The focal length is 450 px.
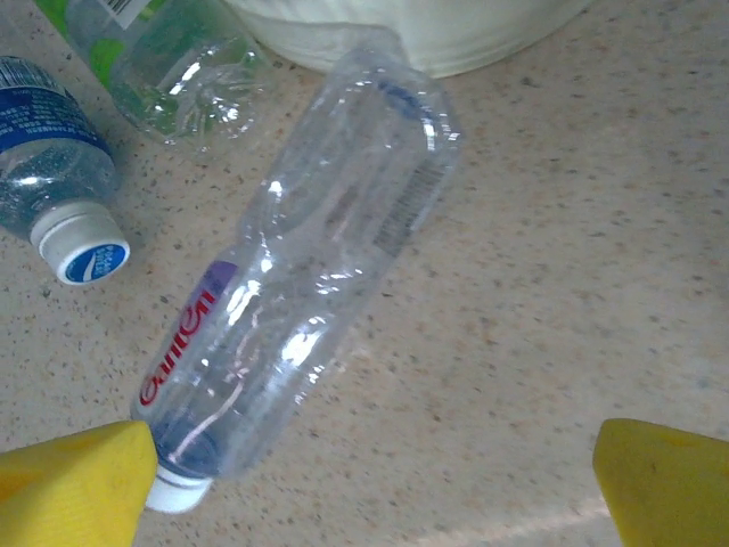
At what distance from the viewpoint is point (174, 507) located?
0.547 ft

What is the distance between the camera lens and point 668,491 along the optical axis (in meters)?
0.072

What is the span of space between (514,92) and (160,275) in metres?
0.180

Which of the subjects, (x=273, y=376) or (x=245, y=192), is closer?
(x=273, y=376)

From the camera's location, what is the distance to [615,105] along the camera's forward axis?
0.172 metres

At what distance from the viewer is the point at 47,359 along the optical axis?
22.8 cm

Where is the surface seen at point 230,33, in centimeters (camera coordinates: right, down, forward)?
(-5.1, -9.2, 16.6)

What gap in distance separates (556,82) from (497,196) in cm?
5.1

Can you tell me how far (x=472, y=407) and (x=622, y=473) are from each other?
0.315 feet

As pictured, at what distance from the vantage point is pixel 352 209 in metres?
0.161

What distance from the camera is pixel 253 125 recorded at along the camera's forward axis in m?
0.200

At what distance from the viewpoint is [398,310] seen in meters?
0.188

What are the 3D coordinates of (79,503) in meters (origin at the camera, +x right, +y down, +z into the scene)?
(-0.046, 0.036, 0.071)

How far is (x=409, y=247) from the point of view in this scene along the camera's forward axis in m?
0.188

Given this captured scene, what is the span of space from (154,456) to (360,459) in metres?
0.108

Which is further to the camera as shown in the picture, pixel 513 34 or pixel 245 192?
pixel 245 192

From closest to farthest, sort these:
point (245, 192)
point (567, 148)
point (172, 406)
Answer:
point (172, 406)
point (567, 148)
point (245, 192)
